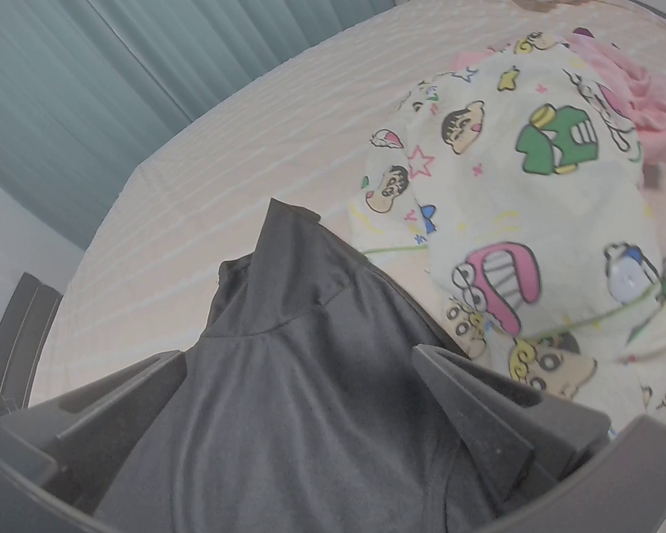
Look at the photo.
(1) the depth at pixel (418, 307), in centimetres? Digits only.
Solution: 17
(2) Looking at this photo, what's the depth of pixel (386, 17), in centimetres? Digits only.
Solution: 64
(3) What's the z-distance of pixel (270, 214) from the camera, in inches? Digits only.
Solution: 9
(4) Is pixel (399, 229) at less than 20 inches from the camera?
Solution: yep
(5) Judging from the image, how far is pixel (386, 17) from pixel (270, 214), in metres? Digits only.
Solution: 0.99
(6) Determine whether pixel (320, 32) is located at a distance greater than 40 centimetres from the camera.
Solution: yep
